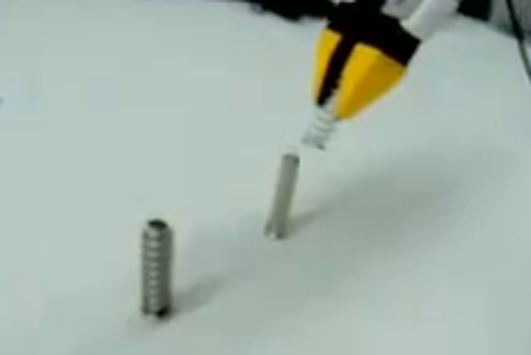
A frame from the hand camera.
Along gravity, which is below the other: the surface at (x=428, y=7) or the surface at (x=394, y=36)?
surface at (x=394, y=36)
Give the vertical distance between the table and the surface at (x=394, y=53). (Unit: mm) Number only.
135
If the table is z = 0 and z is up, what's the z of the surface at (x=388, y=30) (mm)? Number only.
147
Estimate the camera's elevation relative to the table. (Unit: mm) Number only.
196
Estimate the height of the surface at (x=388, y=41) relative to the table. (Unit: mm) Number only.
141
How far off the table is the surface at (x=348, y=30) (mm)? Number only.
136
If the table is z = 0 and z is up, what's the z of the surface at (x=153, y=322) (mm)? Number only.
0
